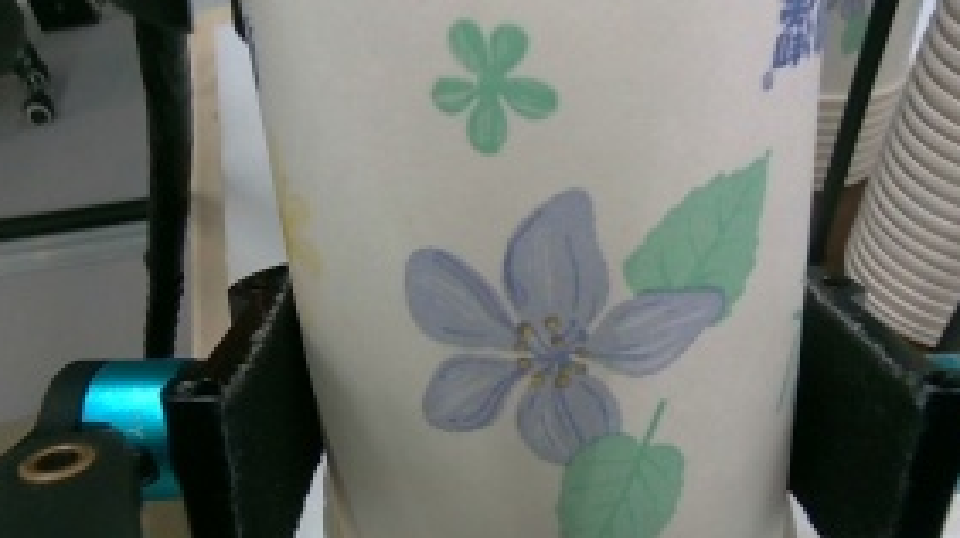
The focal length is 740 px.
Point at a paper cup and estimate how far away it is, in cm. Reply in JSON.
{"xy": [536, 107], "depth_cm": 6.4}
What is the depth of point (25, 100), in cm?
174.3
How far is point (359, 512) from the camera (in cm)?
9.2
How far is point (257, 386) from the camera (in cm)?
8.3
